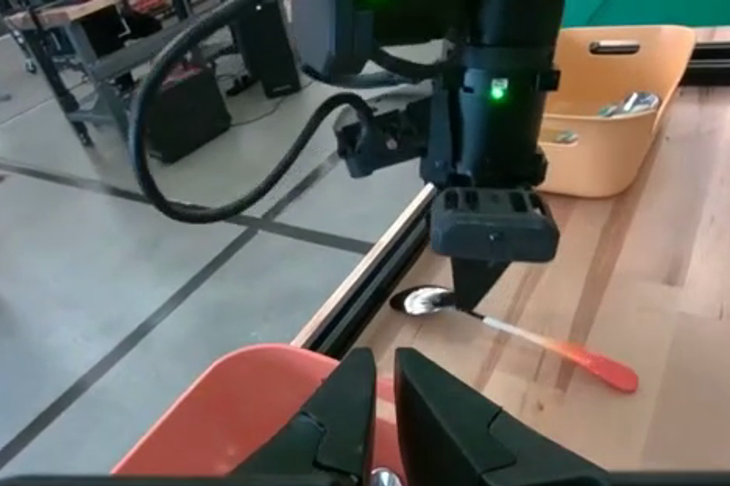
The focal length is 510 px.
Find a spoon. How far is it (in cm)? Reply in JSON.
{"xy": [421, 301], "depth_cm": 36.4}
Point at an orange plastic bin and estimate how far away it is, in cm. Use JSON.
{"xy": [245, 397], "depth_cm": 26.7}
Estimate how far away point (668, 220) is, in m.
0.384
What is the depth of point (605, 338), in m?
0.314
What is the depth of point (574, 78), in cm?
52.7
